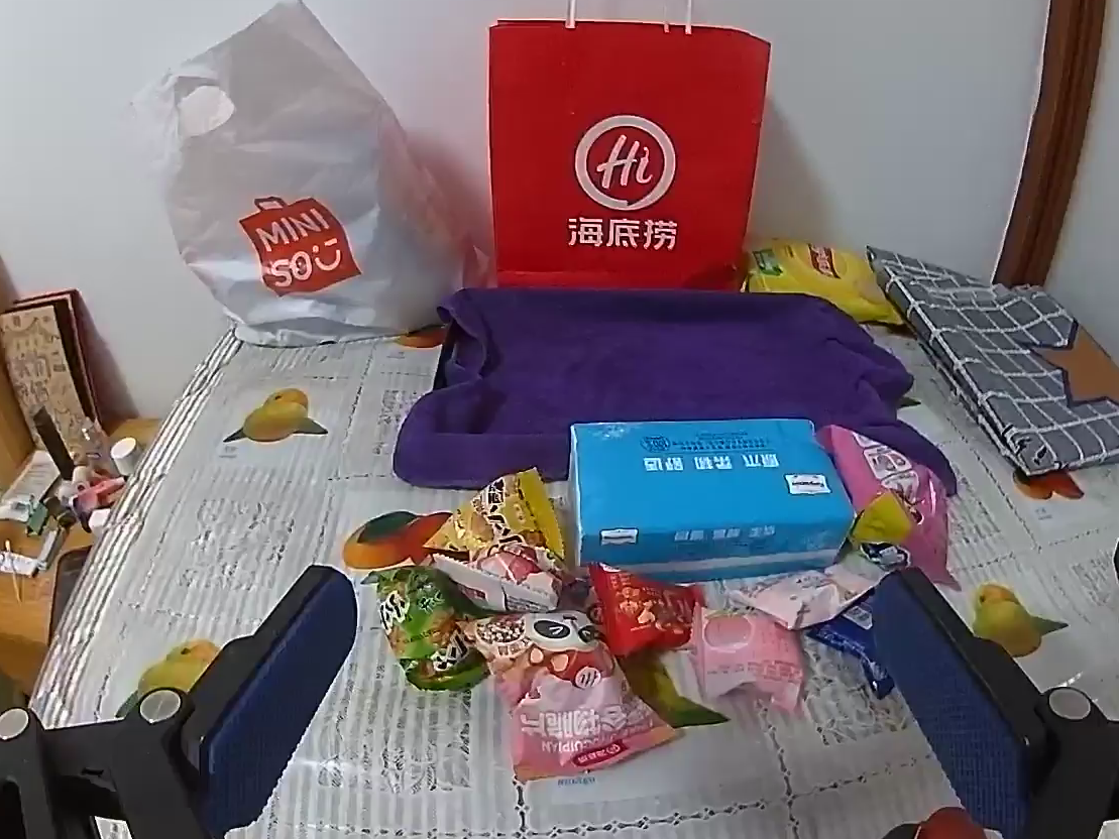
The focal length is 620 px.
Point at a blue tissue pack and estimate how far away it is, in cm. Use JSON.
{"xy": [730, 497], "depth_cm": 32.6}
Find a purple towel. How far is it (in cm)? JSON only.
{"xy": [534, 365], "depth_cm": 51.1}
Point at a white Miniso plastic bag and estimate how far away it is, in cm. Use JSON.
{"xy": [304, 211], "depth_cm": 43.7}
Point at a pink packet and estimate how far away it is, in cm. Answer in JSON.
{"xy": [736, 647], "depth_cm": 28.2}
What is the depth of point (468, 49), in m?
0.525
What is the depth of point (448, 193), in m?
0.604
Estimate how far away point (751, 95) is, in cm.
46.0
